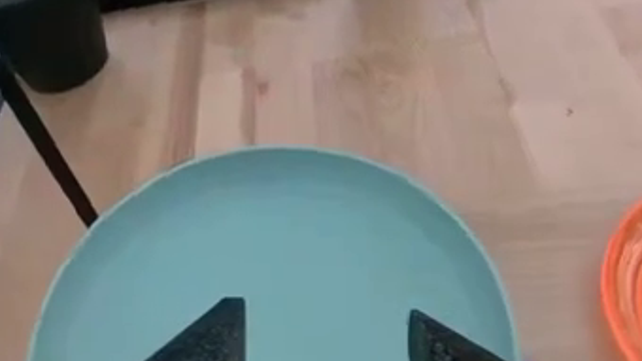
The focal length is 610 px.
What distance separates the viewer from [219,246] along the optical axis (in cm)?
28.7

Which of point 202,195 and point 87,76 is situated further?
point 87,76

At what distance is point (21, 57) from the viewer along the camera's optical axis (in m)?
0.481

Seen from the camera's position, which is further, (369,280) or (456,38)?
(456,38)

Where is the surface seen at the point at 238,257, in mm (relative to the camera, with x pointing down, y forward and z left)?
(36, 285, 39)

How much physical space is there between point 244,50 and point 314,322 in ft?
1.037

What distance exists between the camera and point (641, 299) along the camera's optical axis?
290mm

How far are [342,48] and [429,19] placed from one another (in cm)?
7.6

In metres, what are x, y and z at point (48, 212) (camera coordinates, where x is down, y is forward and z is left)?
(0.023, 0.425, 0.197)

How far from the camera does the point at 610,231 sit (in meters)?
0.323

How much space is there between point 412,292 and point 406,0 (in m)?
0.344

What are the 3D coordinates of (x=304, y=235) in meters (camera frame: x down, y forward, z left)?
(0.026, 0.289, 0.008)

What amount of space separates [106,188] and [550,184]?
0.300 metres

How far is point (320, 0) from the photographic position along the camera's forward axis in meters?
0.561

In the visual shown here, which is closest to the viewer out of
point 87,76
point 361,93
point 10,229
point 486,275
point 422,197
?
point 486,275

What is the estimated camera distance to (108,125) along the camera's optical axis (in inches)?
18.94

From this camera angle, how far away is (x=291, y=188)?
29.6cm

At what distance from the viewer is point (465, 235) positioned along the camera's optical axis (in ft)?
0.848

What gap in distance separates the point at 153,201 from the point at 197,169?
1.01 inches

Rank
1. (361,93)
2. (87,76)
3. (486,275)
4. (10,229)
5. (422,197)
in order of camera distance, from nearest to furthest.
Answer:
(486,275), (422,197), (10,229), (361,93), (87,76)

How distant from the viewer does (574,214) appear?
33.2cm

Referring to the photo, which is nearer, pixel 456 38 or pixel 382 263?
pixel 382 263

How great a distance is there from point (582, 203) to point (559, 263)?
1.66 inches
